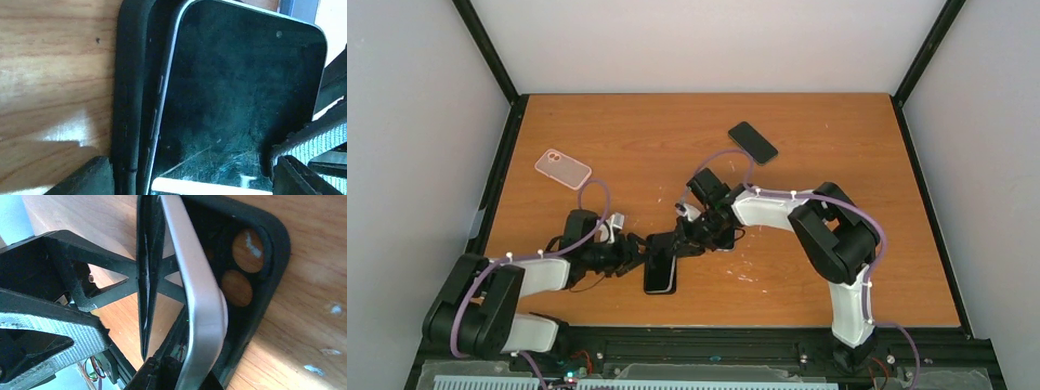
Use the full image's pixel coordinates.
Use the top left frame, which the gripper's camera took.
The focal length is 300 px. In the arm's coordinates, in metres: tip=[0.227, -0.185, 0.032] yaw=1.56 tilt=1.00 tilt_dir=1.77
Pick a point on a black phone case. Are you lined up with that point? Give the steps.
Black phone case: at (130, 58)
Going straight down, the gripper lands at: (161, 161)
Gap right in the picture ≈ -0.007 m
Gap up in the picture ≈ 0.037 m
Picture right, in the arm's axes = (cos(yaw), sin(yaw)) = (cos(1.56), sin(1.56)) = (0.011, 1.000)
Picture up, in the arm's axes = (-sin(yaw), cos(yaw)) = (-1.000, 0.011)
Move = gap right × picture right + gap up × picture up = -0.007 × (0.011, 1.000) + 0.037 × (-1.000, 0.011) = (-0.037, -0.007) m
New position = tip + move = (0.227, -0.185) + (-0.037, -0.007) = (0.190, -0.192) m
Distance to move = √((-0.037)² + (-0.007)²) = 0.038 m
Lined up (within 0.02 m)? 0.038 ≥ 0.02, so no
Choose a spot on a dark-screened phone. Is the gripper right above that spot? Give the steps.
Dark-screened phone: at (245, 88)
Going straight down, the gripper lands at: (161, 161)
Gap right in the picture ≈ 0.034 m
Gap up in the picture ≈ 0.019 m
Picture right, in the arm's axes = (cos(yaw), sin(yaw)) = (cos(1.56), sin(1.56)) = (0.011, 1.000)
Picture up, in the arm's axes = (-sin(yaw), cos(yaw)) = (-1.000, 0.011)
Move = gap right × picture right + gap up × picture up = 0.034 × (0.011, 1.000) + 0.019 × (-1.000, 0.011) = (-0.019, 0.034) m
New position = tip + move = (0.227, -0.185) + (-0.019, 0.034) = (0.208, -0.151) m
Distance to move = √((-0.019)² + 0.034²) = 0.039 m
Lined up (within 0.02 m)? 0.039 ≥ 0.02, so no
